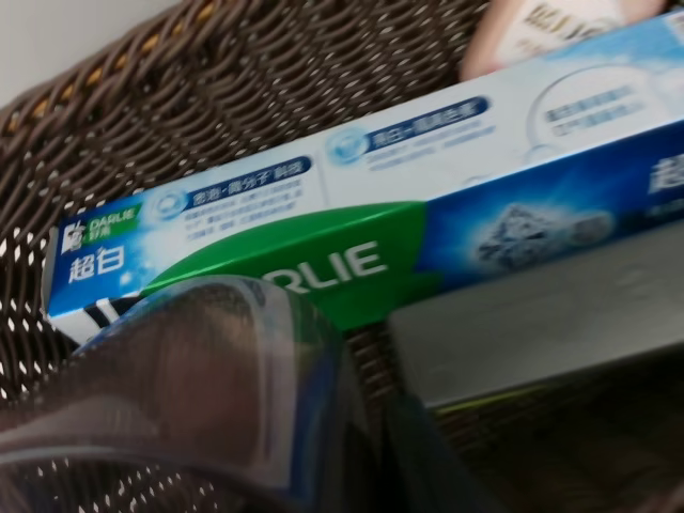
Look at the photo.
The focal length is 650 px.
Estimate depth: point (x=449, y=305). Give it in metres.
Roughly 0.198m

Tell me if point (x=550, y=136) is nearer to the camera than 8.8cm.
No

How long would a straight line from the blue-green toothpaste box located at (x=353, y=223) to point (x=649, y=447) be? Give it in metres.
Roughly 0.111m

